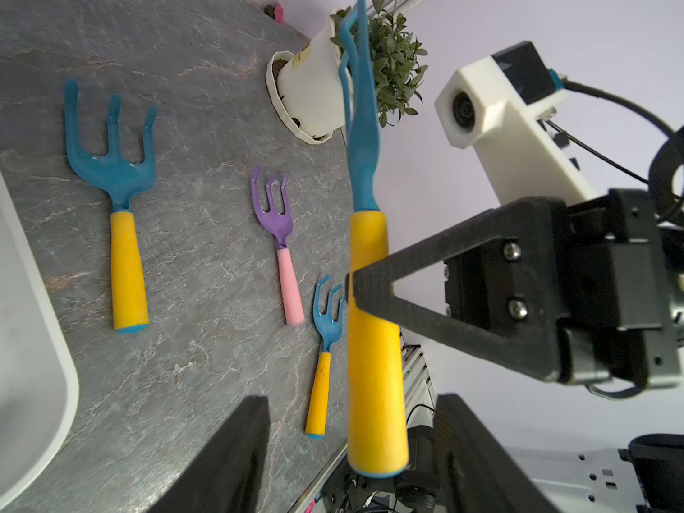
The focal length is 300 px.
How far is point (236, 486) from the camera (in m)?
0.076
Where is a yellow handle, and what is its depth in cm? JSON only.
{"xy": [128, 281], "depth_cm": 26.4}
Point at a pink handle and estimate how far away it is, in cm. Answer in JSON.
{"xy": [293, 311], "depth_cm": 41.2}
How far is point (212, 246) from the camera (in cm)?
35.9
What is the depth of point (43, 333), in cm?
18.9
